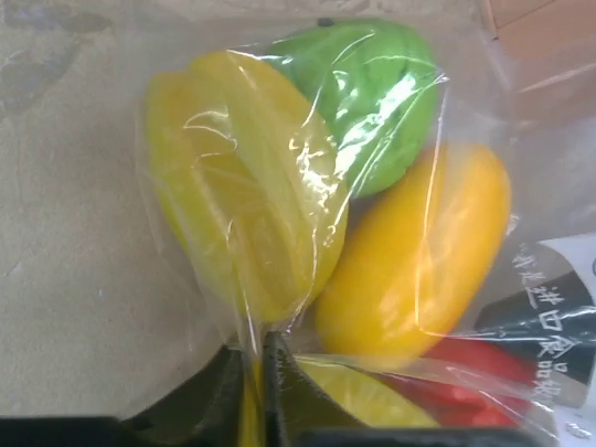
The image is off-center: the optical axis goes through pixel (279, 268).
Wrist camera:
**Question:** in camera coordinates (x right, y down, z forward), what is the position of the red pepper? use meters.
**Answer:** (0.070, 0.054, 0.168)

